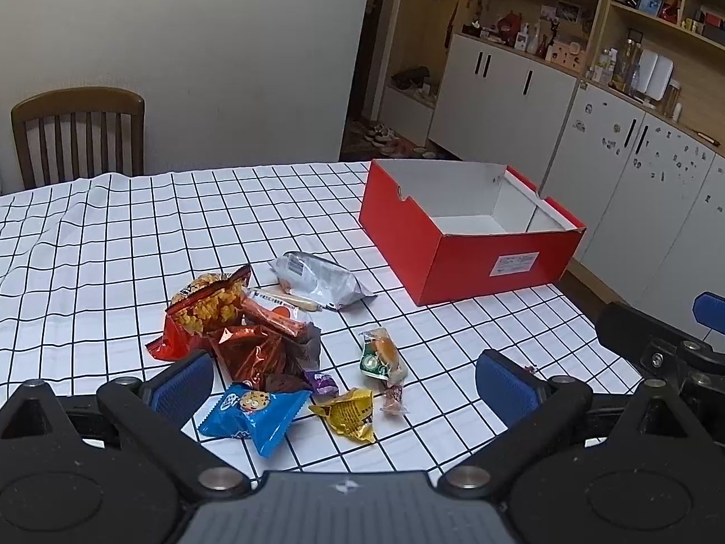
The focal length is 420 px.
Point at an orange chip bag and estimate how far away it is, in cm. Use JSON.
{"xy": [204, 315], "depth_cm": 36.5}
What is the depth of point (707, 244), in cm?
137.0
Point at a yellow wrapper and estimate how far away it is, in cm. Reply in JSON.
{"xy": [347, 413], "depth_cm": 35.6}
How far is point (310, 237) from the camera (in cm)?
61.8
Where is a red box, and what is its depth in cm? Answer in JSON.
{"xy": [468, 267], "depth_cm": 51.4}
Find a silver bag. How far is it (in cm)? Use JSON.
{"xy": [319, 281], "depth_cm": 51.4}
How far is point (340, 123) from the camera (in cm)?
159.4
